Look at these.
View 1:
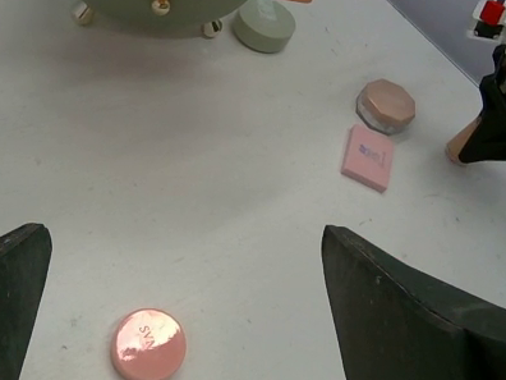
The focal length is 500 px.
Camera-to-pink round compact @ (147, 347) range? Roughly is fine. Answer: 37 cm
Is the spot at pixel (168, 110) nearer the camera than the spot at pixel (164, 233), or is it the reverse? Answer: the spot at pixel (164, 233)
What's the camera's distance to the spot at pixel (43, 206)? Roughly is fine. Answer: 41 cm
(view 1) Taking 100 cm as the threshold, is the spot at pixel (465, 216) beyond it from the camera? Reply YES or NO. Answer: NO
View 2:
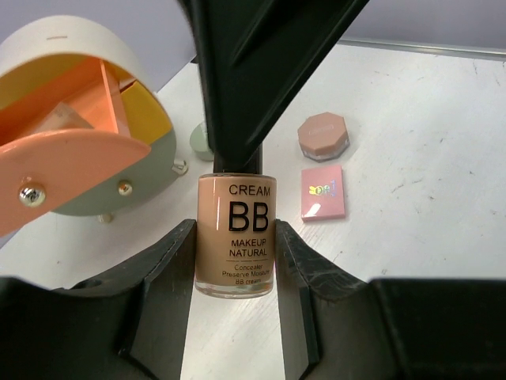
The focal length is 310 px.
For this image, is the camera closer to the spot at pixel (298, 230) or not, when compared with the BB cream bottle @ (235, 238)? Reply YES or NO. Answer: NO
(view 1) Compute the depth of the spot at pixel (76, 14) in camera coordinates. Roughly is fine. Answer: 54 cm
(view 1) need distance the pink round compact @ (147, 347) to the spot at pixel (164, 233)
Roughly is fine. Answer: 11 cm
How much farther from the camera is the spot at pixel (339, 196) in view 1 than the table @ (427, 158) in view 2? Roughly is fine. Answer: 17 cm
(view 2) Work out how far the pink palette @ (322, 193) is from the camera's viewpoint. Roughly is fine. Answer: 39 cm
